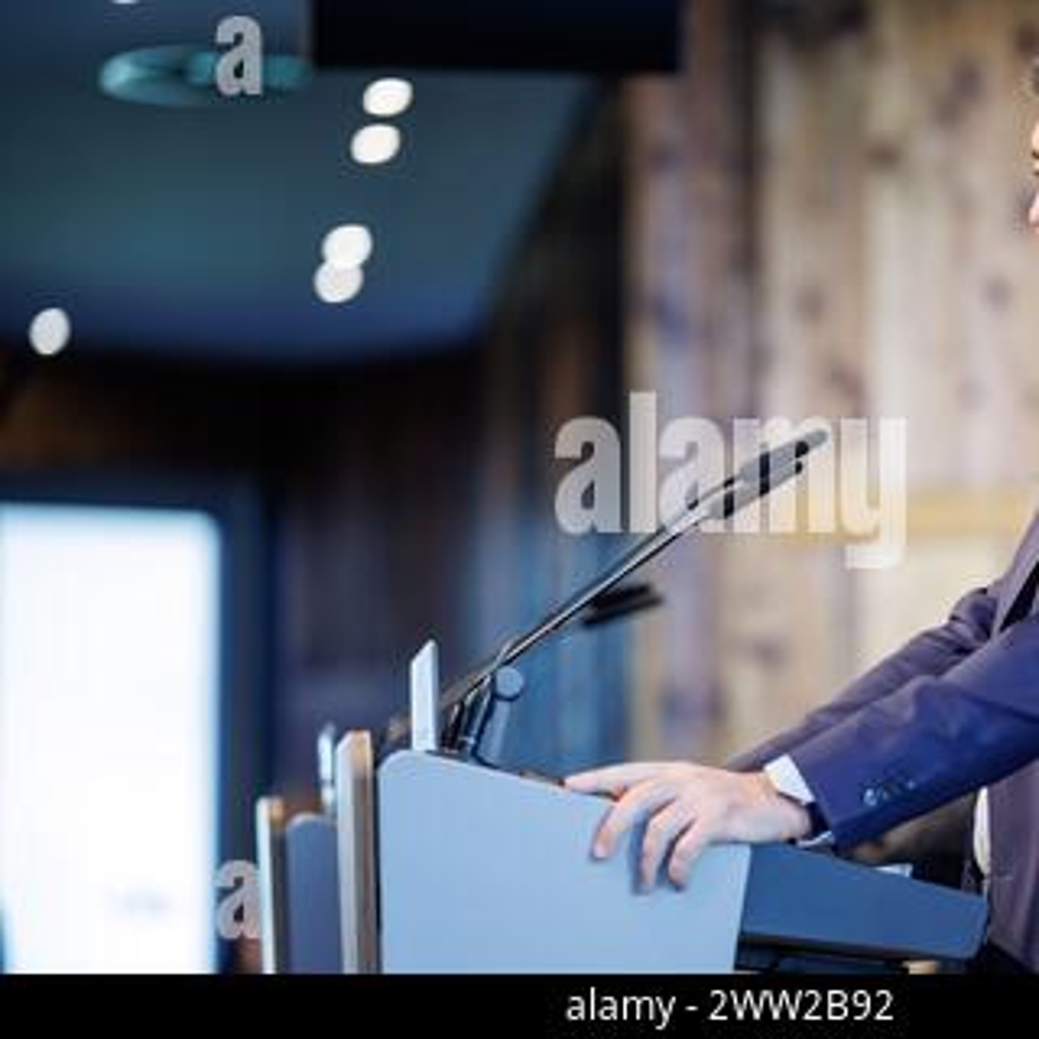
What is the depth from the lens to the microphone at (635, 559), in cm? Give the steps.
Opposite edges: (443, 719), (822, 428)
Actual span parallel to the image plane ≈ 38.9 cm
Apparent span = √((822 - 443)² + (719 - 428)²) = 478 px
Focal length ≈ 5460 px
Distance from the camera = focal length × actual span / apparent span = 5460 × 38.9 / 478 = 444.3 cm
